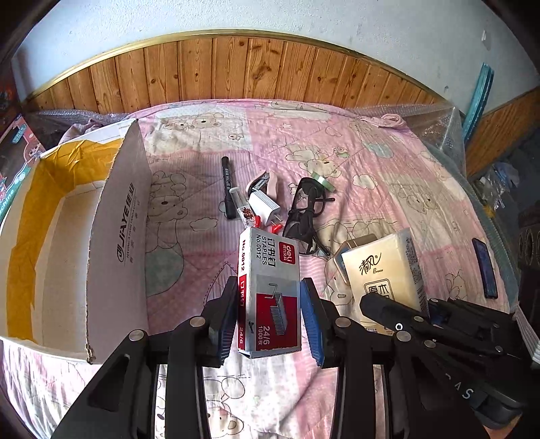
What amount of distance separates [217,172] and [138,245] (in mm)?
185

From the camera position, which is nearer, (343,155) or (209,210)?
(209,210)

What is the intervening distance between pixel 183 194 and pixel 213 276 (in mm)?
148

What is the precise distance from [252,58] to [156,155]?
1.159ft

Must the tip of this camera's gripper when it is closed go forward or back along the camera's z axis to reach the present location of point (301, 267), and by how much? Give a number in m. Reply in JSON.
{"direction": "forward", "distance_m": 0.136}

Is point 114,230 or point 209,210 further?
point 209,210

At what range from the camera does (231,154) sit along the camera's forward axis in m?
0.38

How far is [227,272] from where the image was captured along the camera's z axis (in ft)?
0.81

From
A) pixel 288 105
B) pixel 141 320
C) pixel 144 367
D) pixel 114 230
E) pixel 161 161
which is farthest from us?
pixel 288 105

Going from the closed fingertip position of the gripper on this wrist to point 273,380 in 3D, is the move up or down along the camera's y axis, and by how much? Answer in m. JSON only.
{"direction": "down", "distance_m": 0.128}

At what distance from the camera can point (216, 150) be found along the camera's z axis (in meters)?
0.38

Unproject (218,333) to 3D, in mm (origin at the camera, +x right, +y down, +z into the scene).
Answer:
(-20, 40, 71)

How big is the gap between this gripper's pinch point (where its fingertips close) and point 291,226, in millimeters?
150

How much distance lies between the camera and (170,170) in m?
0.34

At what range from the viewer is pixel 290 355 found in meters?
0.20

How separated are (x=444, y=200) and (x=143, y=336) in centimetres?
65.7

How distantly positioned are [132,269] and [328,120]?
0.59m

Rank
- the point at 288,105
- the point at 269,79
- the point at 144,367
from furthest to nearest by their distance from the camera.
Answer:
the point at 288,105 → the point at 269,79 → the point at 144,367

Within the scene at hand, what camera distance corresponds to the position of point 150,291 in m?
0.22

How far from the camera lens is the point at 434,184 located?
453 millimetres

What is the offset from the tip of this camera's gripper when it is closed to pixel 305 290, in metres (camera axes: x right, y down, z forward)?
(0.019, -0.003, -0.026)

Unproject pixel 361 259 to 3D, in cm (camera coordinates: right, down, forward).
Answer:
(6.4, 2.2, 13.5)

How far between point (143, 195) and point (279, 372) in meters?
0.29

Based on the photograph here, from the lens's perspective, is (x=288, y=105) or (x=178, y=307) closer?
(x=178, y=307)

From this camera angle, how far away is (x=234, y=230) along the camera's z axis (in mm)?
283

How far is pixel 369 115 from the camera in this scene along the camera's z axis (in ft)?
1.92

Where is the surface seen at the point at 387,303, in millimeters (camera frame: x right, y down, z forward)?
(77, 48, 113)
